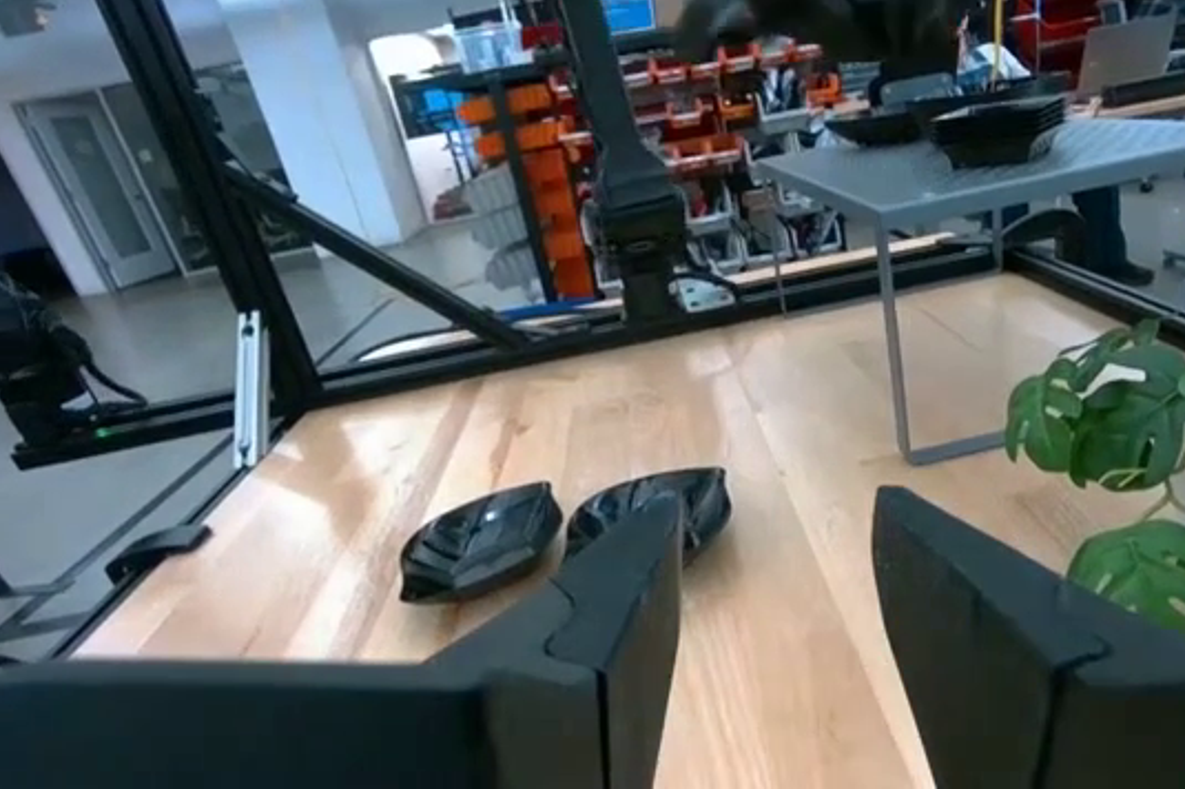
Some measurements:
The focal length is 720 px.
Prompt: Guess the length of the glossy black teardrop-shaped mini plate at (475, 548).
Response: Around 8.7 centimetres long.

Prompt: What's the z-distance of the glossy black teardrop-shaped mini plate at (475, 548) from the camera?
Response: Approximately 38.1 centimetres.

